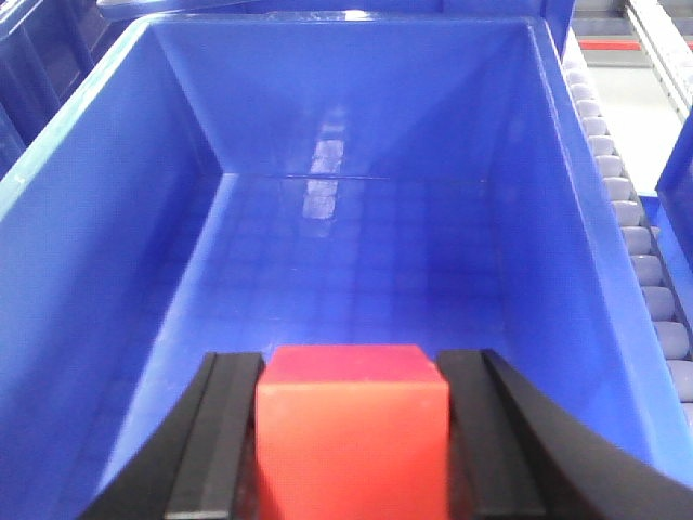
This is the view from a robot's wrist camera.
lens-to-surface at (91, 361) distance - 15.5 inches.
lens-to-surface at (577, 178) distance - 12.1 inches.
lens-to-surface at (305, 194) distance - 22.0 inches.
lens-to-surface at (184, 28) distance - 18.8 inches.
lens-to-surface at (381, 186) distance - 22.0 inches.
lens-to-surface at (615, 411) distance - 9.2 inches.
